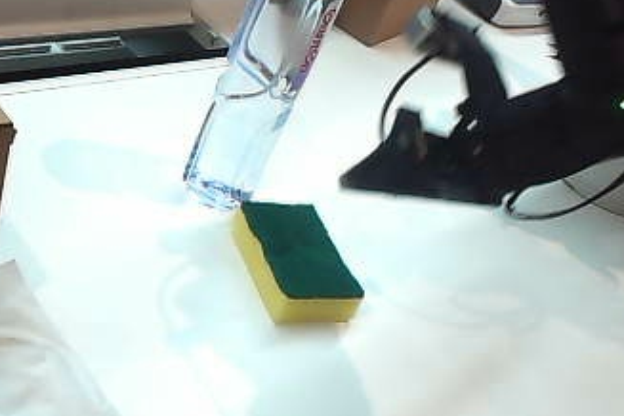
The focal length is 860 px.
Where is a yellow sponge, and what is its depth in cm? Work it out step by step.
Location: (304, 281)
Edges: (257, 202), (327, 320)
Span in the image = sqrt((327 - 257)**2 + (320 - 202)**2) = 137 px
Physical span ~ 10.8 cm
Depth = focal length * physical span / span in the image = 860 * 10.8 / 137 = 67.8 cm
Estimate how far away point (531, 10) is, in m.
1.24
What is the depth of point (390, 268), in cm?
72.1
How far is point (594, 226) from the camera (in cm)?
89.0
